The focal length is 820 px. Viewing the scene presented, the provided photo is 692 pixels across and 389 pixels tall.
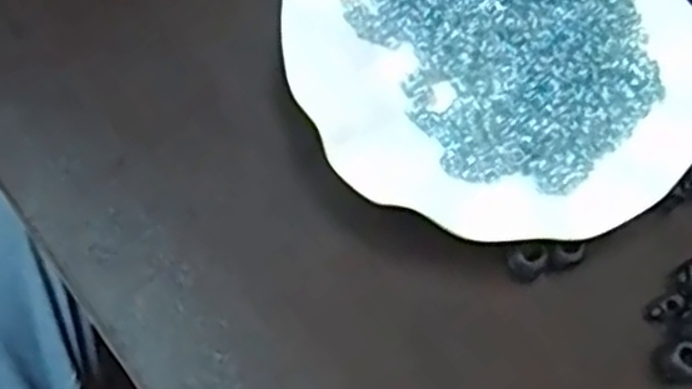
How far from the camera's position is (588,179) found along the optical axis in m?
0.34

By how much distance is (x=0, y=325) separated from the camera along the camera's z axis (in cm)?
50.8

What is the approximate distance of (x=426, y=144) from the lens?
341 mm

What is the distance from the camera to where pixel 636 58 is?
0.36 m

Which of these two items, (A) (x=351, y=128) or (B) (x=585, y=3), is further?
(B) (x=585, y=3)

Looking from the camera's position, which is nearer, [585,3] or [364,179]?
[364,179]

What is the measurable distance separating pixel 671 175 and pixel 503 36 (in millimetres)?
92

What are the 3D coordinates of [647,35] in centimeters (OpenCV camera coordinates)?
(13.6, -7.2, 36.8)

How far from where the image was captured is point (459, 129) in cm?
34.6

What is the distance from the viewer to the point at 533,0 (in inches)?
14.39

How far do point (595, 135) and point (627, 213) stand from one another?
0.121ft

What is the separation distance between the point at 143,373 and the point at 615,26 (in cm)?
25.2

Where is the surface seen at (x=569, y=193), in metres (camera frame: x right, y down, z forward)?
(0.091, -0.001, 0.335)

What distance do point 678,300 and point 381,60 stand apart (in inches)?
6.21

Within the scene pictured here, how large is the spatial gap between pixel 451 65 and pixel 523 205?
7.2 cm

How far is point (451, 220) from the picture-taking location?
322 millimetres

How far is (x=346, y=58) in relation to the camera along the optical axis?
35.1cm

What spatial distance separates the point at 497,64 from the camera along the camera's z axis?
1.177 ft

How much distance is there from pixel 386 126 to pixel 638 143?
0.11 meters

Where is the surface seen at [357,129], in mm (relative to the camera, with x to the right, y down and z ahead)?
(5, -26, 331)
